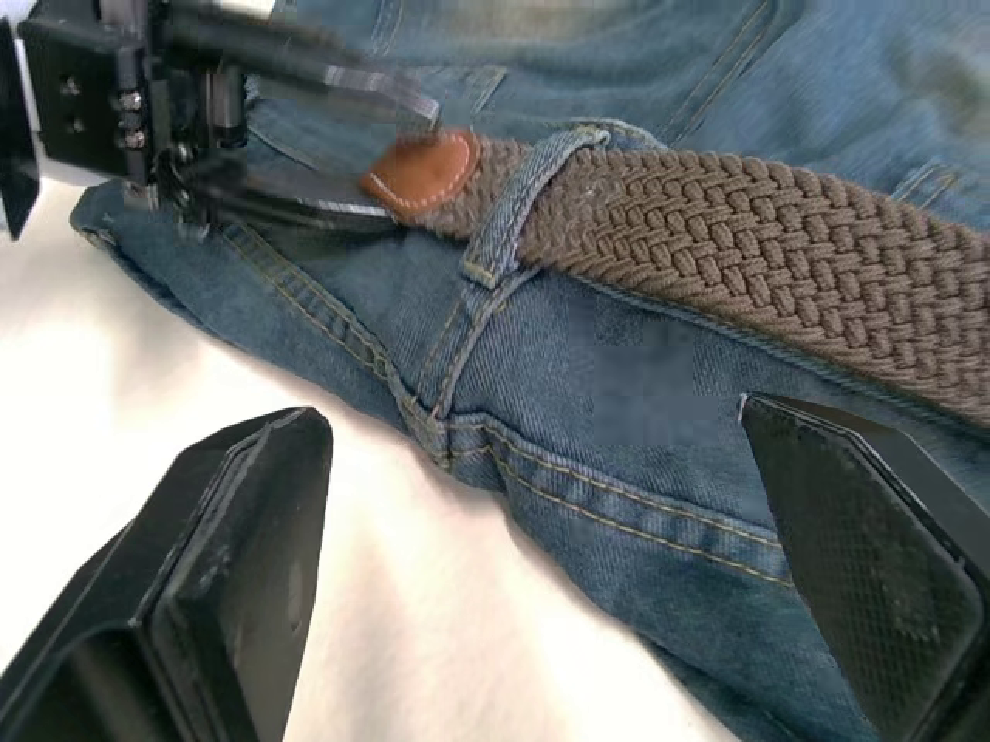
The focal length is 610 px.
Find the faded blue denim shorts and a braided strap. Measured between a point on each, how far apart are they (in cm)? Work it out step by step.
Faded blue denim shorts: at (565, 394), depth ≈ 15.8 cm
Braided strap: at (806, 258), depth ≈ 13.8 cm
Difference across the image ≈ 6.2 cm
Depth difference = 15.8 - 13.8 = 2.0 cm
Total distance = √(difference across the image² + depth difference²) = √(6.2² + 2.0²) = 6.5 cm
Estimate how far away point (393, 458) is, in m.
0.184
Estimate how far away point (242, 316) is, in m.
0.219
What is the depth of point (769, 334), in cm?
14.3
